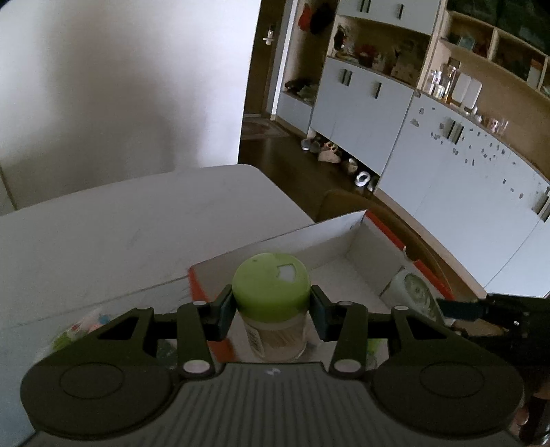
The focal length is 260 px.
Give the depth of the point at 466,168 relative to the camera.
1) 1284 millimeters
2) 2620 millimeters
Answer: 1
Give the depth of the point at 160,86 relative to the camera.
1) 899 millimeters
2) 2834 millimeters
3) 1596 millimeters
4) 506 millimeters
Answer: 1
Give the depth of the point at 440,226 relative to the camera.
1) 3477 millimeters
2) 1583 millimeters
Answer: 2
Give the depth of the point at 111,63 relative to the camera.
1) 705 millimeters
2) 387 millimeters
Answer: 1
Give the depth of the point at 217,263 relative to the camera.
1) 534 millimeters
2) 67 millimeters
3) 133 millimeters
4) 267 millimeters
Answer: 4
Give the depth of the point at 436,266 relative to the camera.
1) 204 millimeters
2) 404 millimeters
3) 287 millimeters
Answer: 2
